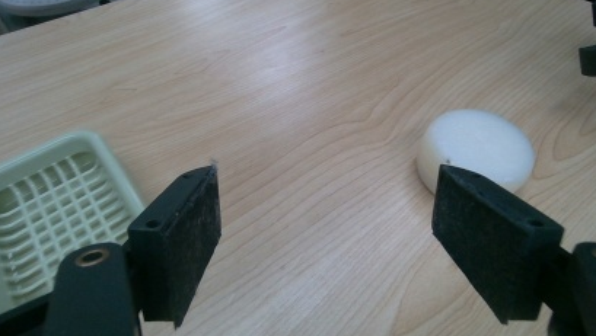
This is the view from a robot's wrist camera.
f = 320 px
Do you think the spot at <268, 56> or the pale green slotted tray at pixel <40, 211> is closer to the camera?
the pale green slotted tray at pixel <40, 211>

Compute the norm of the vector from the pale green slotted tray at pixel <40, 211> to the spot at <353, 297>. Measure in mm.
~195 mm

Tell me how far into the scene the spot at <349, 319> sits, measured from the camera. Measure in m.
~0.169 m

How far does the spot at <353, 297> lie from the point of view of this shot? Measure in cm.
~17.6 cm

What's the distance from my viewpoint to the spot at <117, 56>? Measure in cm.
~31.9 cm

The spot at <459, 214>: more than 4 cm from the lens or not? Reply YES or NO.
YES

